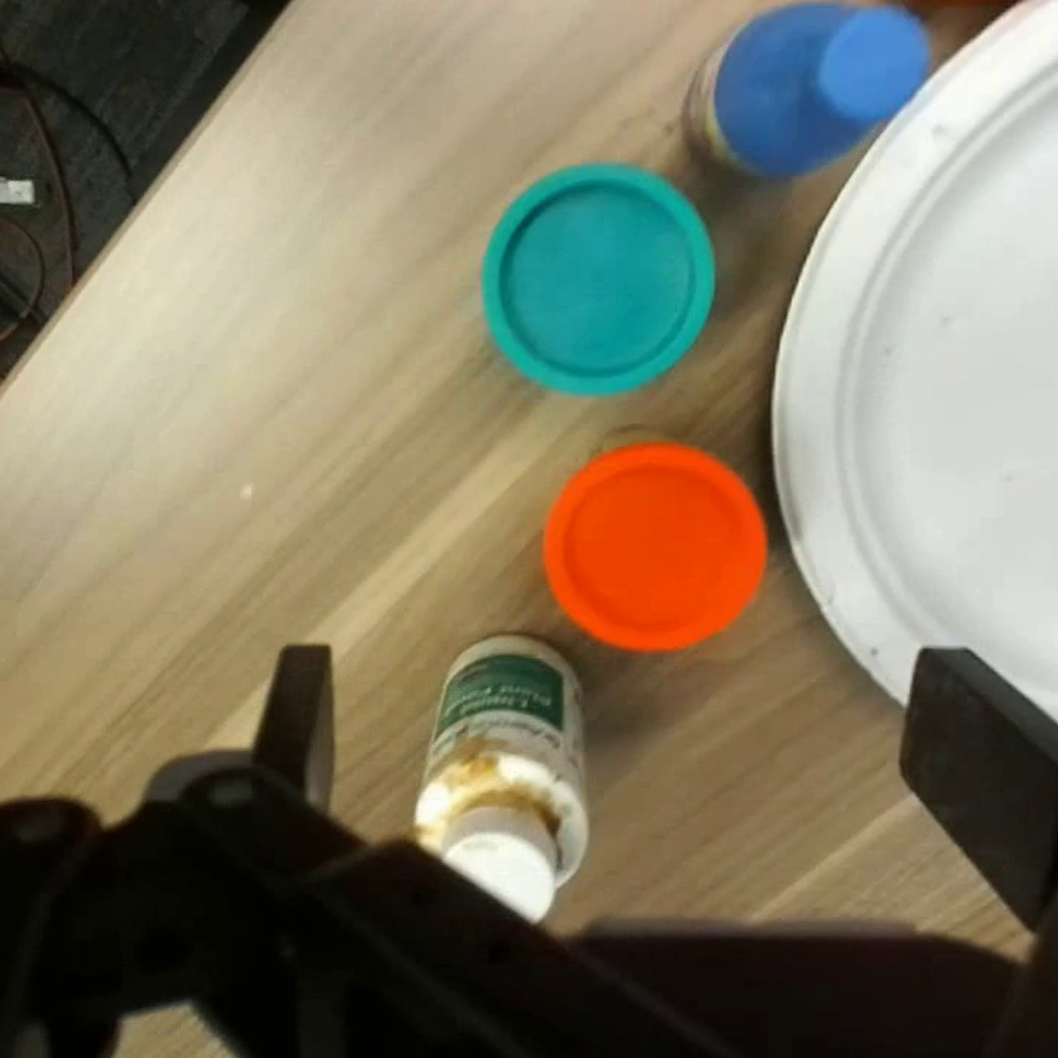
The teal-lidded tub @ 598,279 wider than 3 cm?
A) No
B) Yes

B

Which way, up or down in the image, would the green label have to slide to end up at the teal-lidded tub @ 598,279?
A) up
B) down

A

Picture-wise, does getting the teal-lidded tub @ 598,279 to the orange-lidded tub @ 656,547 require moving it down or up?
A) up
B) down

B

